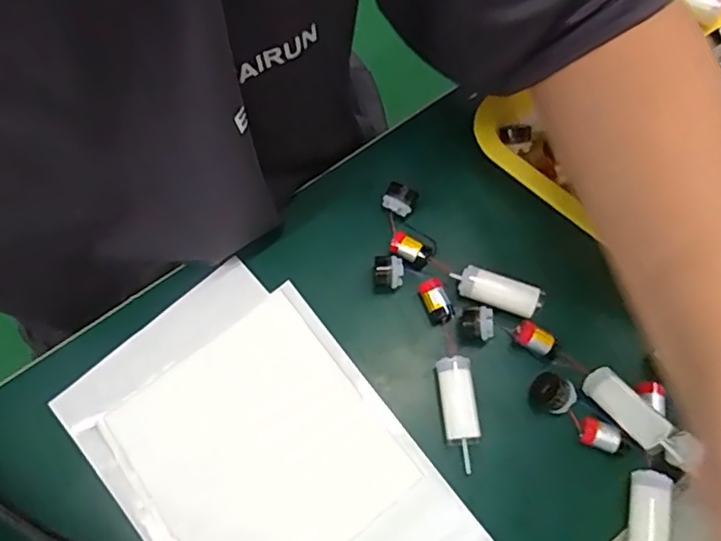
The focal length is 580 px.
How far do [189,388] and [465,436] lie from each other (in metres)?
0.177

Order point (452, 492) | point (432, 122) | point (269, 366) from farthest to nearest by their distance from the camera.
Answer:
point (432, 122) → point (269, 366) → point (452, 492)

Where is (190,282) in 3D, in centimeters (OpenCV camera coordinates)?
(-11.5, 0.8, 38.6)

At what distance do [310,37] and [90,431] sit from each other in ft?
0.875

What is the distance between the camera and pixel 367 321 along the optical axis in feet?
1.247

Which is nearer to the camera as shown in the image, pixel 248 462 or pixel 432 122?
pixel 248 462

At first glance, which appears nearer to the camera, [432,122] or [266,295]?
[266,295]

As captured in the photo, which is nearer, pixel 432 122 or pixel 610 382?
pixel 610 382

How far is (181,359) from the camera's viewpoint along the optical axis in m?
0.375

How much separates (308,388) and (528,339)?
0.142 m

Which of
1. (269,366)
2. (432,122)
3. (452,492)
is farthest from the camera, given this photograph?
(432,122)

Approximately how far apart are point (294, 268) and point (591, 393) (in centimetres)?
20.4

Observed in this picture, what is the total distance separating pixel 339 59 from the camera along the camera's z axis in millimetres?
339

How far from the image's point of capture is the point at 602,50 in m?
0.322

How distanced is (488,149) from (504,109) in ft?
0.119

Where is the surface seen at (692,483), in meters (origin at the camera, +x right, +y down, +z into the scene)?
(0.193, 0.123, 0.343)

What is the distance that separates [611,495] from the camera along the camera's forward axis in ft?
1.116

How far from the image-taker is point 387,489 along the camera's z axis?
13.63 inches

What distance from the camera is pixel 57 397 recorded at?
35.7 cm

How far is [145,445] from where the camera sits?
35.3cm

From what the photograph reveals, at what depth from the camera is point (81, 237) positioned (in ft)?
1.103

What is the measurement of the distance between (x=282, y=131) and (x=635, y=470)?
29.0 centimetres

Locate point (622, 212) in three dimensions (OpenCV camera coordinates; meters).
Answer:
(0.138, -0.030, 0.310)
